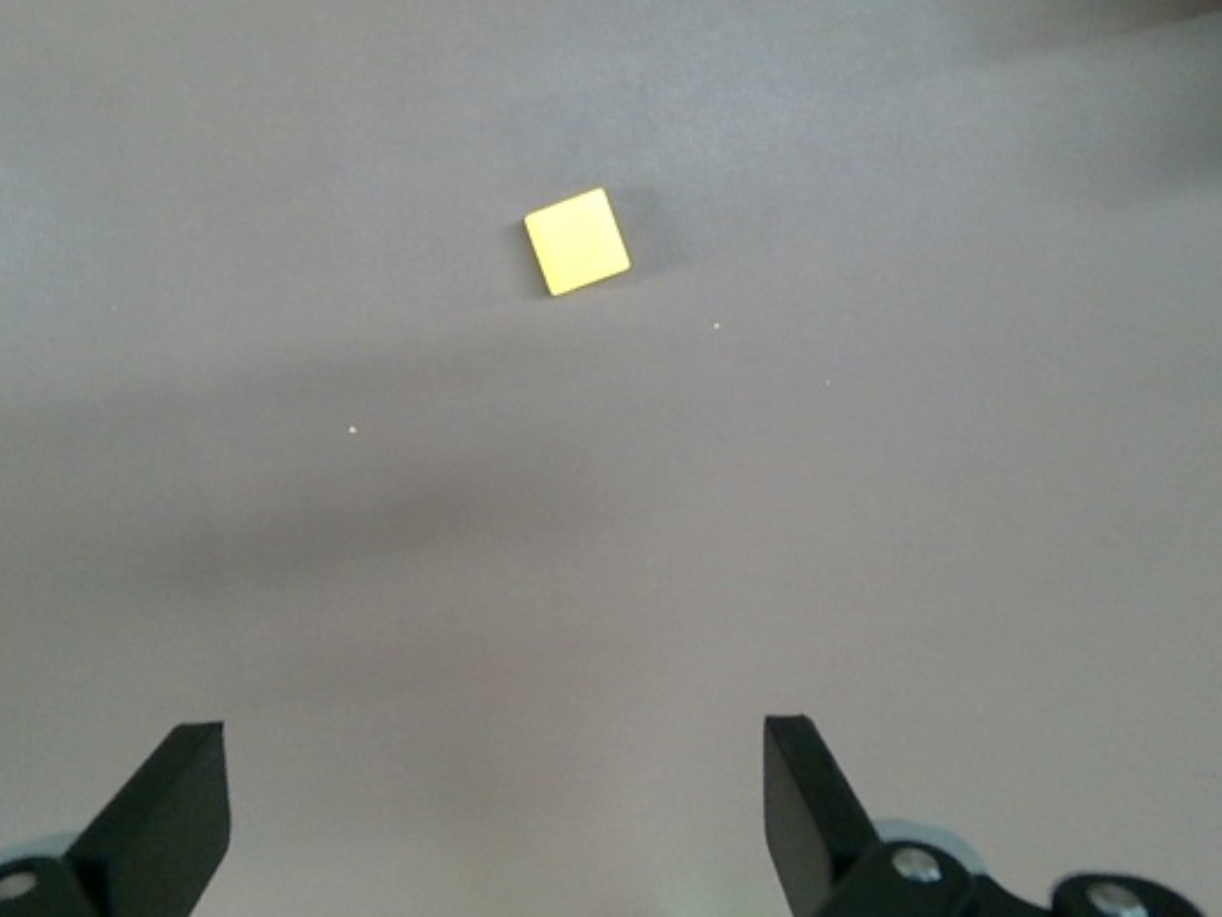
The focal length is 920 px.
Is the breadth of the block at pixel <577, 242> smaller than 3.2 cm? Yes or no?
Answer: No.
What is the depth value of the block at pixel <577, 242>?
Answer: 53.2 cm.
